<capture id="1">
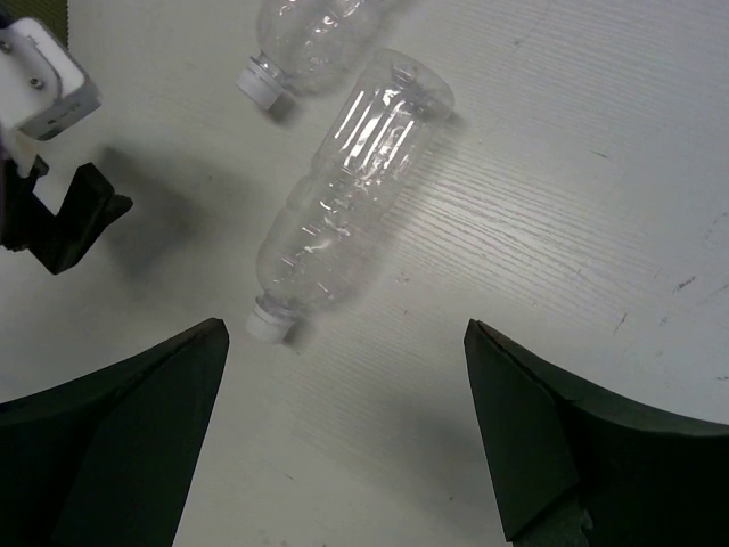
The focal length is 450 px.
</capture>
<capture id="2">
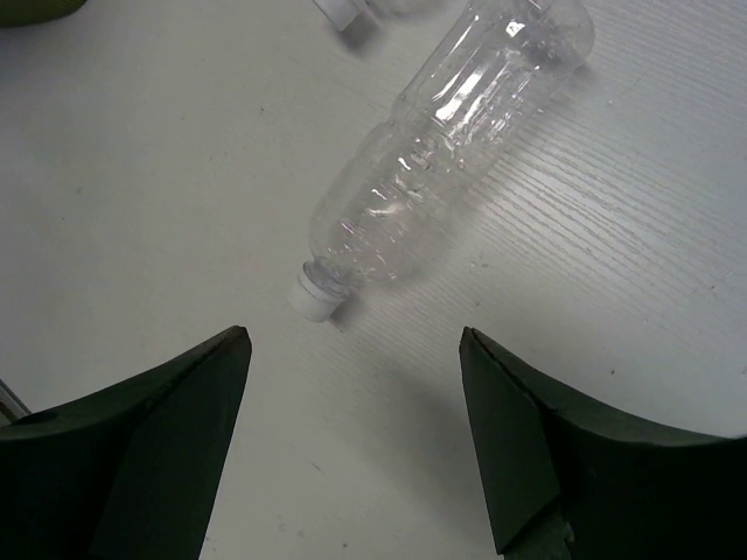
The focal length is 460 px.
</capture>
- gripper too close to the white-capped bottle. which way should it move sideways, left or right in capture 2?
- left
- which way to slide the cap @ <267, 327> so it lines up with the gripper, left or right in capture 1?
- right
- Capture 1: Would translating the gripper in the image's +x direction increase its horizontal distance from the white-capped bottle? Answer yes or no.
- yes
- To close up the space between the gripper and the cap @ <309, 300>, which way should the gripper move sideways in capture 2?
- left
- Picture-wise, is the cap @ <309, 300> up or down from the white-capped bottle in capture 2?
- down
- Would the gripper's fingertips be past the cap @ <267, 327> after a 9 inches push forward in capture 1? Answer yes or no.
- yes
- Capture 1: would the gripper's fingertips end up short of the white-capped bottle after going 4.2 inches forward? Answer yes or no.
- yes
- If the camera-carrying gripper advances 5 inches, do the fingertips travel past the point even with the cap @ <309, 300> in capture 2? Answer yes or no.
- yes
